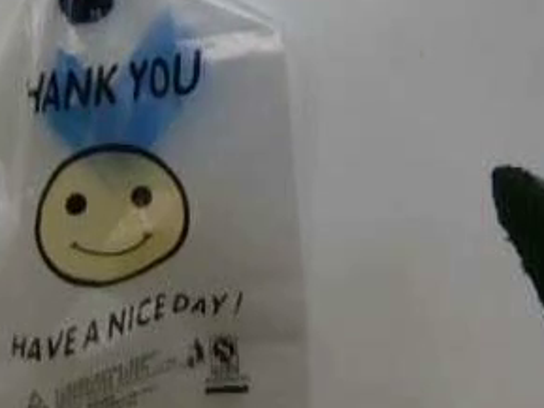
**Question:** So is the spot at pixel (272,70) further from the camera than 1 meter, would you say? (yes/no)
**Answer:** No

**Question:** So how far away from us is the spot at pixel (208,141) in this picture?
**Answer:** Roughly 0.47 meters

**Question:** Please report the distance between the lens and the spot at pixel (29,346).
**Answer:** Roughly 0.53 meters

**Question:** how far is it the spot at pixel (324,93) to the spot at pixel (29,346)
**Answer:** Roughly 0.31 meters

